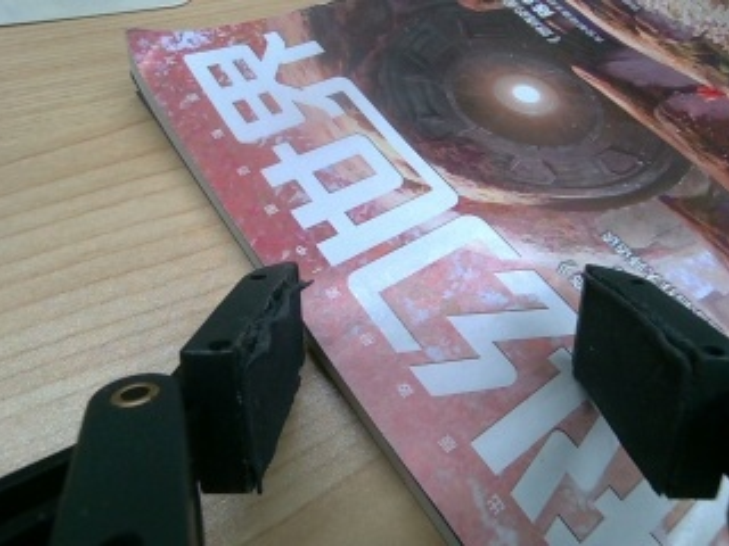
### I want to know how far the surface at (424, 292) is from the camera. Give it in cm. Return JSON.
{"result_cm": 10.1}

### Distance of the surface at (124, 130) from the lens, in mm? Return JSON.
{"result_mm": 141}

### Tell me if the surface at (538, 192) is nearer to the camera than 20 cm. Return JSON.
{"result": true}

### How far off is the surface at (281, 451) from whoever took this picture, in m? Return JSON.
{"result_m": 0.095}

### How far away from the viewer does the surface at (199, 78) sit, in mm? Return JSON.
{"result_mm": 147}

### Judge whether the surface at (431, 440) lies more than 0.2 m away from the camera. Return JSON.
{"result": false}

